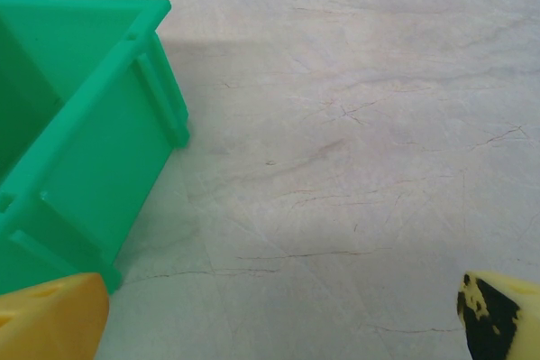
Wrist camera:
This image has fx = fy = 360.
| the green bin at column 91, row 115 lateral side vs the fingertips | Left |
| end effector approach offset of the green bin | 0.063 meters |
| wrist-cam vertical offset from the gripper axis to the green bin | Up: 0.026 meters |
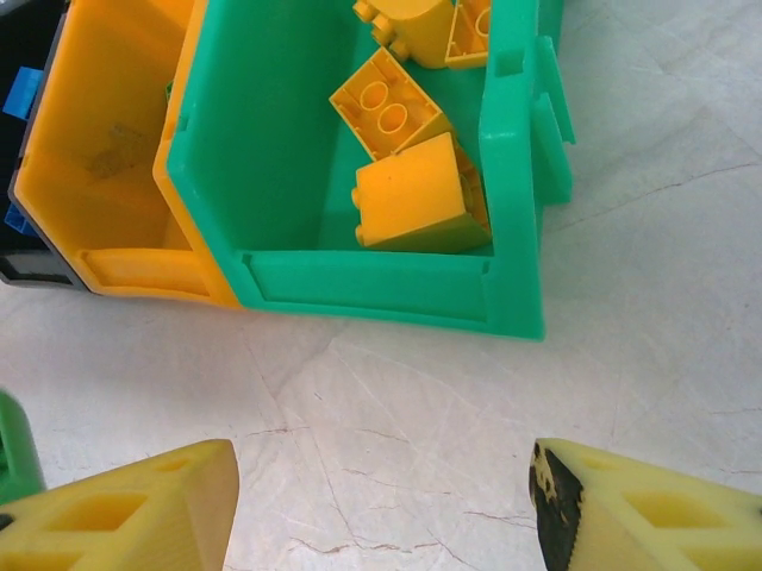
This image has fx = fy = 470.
| the yellow bin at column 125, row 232 lateral side vs the fingertips | Left |
| end effector approach offset of the yellow bin | 0.181 meters |
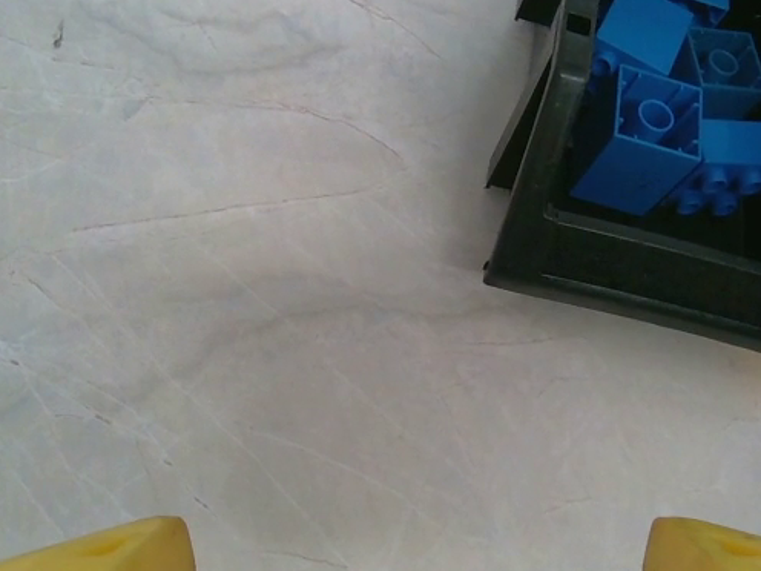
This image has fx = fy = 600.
| the blue brick at column 635, row 146 lateral side vs the fingertips | Right |
| end effector approach offset of the blue brick at column 635, row 146 | 0.137 meters |
